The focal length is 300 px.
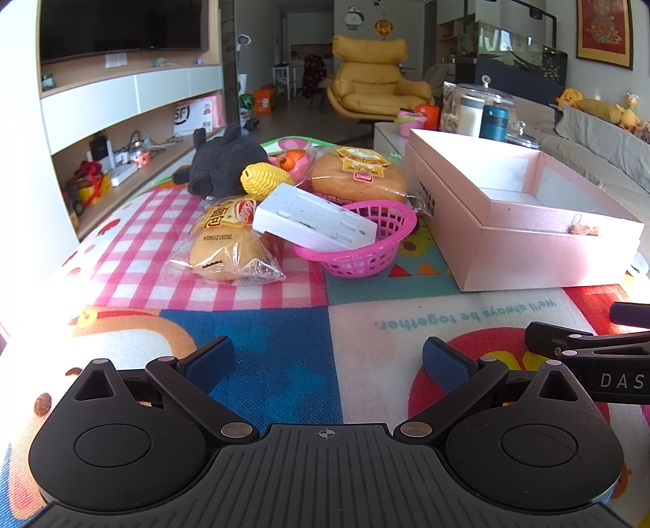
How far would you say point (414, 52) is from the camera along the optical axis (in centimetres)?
417.3

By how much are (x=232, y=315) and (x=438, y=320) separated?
0.124 metres

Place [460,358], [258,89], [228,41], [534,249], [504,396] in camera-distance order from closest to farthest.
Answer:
[504,396]
[460,358]
[534,249]
[228,41]
[258,89]

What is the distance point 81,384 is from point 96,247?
8.63 inches

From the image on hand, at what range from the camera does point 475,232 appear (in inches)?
6.60

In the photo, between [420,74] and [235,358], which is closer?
[235,358]

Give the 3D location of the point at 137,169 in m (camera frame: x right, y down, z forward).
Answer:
(-0.955, -0.505, 1.272)

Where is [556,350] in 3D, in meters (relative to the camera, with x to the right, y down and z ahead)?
(0.118, 0.042, 0.118)

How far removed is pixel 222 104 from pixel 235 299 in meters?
2.285

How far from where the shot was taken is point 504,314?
0.175 m

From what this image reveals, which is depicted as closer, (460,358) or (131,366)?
(460,358)

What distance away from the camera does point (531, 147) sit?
0.615 m

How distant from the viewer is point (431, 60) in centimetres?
401.5

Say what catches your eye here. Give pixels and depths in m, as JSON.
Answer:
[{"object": "yellow corn toy", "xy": [262, 178], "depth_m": 0.219}, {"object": "pink basket", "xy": [365, 252], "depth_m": 0.166}, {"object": "white plastic block", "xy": [317, 221], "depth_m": 0.187}, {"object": "dark plush toy", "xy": [223, 162], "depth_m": 0.240}]

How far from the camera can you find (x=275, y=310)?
17.9cm

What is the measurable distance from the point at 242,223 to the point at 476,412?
0.164 m

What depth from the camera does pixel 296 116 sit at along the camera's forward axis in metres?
3.424

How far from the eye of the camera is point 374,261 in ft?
0.579
